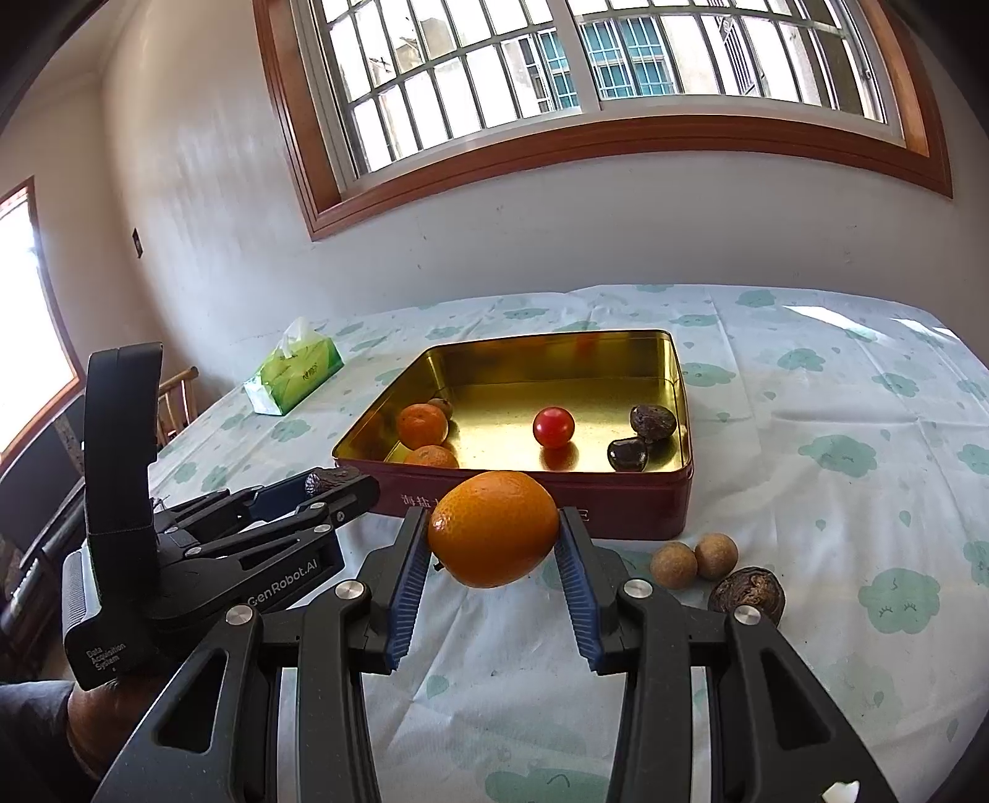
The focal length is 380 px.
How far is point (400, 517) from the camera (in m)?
0.26
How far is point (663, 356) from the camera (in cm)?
29.9
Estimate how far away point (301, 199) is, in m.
0.81
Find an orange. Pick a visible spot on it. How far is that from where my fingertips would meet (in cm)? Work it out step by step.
Where the fingertips would meet: at (496, 525), depth ≈ 12.9 cm
Orange: at (493, 529), depth ≈ 10.2 cm
Ahead = object depth - fingertip depth = 10.2 - 12.9 = -2.7 cm
Right of the fingertips ≈ -0.1 cm
Down from the fingertips ≈ -0.7 cm
Distance = √(ahead² + right² + down²) = √((-2.7)² + (-0.1)² + (-0.7)²) = 2.8 cm
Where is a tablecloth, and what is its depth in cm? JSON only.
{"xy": [804, 495], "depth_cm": 17.6}
